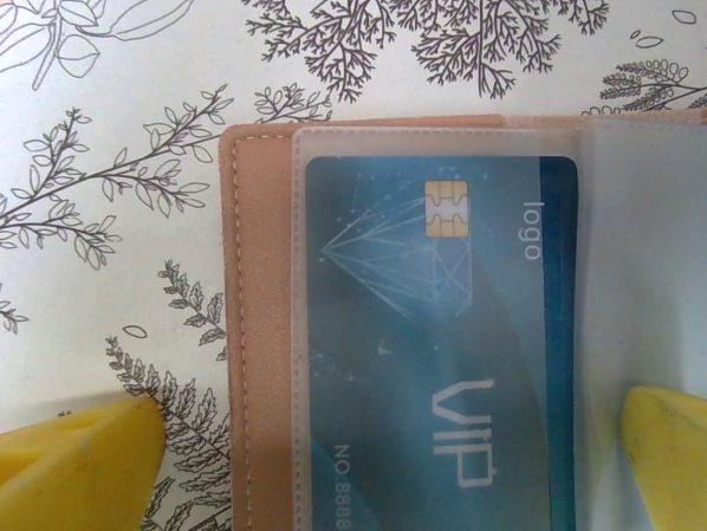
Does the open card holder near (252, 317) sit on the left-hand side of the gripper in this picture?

Yes

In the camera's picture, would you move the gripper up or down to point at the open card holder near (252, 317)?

Up

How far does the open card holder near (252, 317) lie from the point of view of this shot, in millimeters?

98 mm

